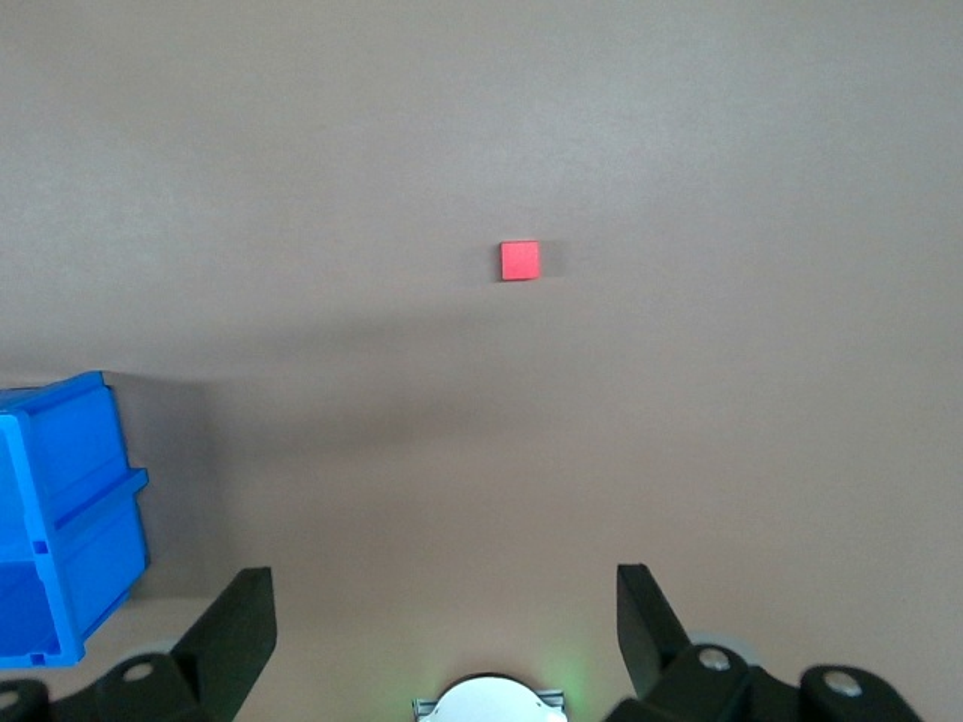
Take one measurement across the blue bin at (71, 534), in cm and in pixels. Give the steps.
True span: about 27.2 cm
Opposite edges: (73, 378), (73, 664)
Apparent span = 664 - 378 = 286 px
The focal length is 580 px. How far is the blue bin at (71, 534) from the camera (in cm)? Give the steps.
Distance = focal length * true span / apparent span = 580 * 27.2 / 286 = 55.2 cm
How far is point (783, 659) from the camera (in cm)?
69.8
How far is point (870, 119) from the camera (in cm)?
54.9
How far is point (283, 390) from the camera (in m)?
0.63
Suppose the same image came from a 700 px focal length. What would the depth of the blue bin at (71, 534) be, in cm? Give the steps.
Distance = focal length * true span / apparent span = 700 * 27.2 / 286 = 66.6 cm
